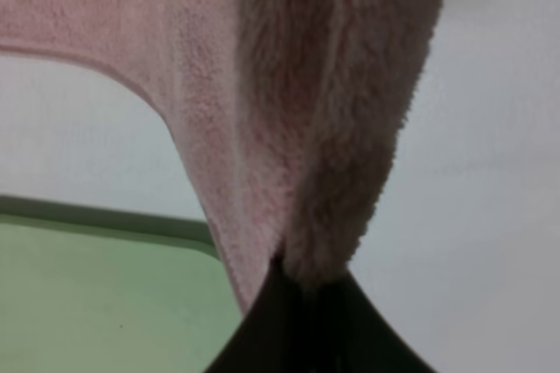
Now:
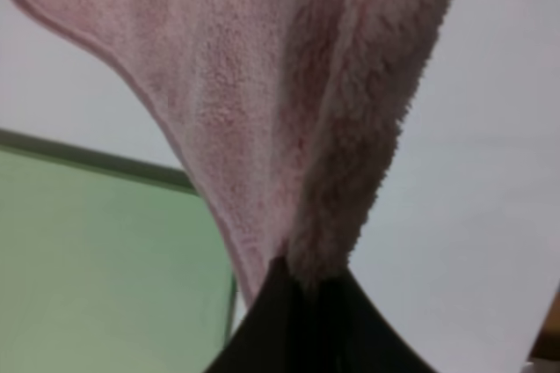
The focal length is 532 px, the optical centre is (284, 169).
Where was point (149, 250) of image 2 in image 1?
[159, 308]
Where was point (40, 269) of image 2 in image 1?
[46, 335]
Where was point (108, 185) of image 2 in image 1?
[102, 246]
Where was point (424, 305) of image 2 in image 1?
[482, 343]
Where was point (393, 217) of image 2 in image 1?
[437, 254]
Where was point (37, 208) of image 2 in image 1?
[30, 276]
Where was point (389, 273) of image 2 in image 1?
[437, 313]
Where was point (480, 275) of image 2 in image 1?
[547, 308]
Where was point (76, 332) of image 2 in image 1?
out of view
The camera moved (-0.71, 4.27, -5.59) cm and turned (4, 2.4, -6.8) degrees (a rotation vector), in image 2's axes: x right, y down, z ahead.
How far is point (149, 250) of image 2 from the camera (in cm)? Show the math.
Match in image 1: (159, 308)
Lens distortion: small
Corrected for the turn = (159, 308) rotated by (-4, -2.4, 6.8) degrees = (114, 332)
Disparity in y = 332 - 250 = 82 px
Pixels from centre = 332 - 169 = 163 px
Depth = (focal length * move down - pixels from centre * move ahead) / disparity = (532 * 4.27 - 163 * (-5.59)) / 82 = (2271.64 - (-911.17)) / 82 = 3182.81 / 82 = 38.8 cm
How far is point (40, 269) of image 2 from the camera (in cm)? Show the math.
Match in image 1: (46, 335)
Lens distortion: small
Corrected for the turn = (46, 335) rotated by (-4, -2.4, 6.8) degrees = (-8, 348)
Disparity in y = 348 - 269 = 79 px
Pixels from centre = 348 - 169 = 179 px
Depth = (focal length * move down - pixels from centre * move ahead) / disparity = (532 * 4.27 - 179 * (-5.59)) / 79 = (2271.64 - (-1000.61)) / 79 = 3272.25 / 79 = 41.4 cm
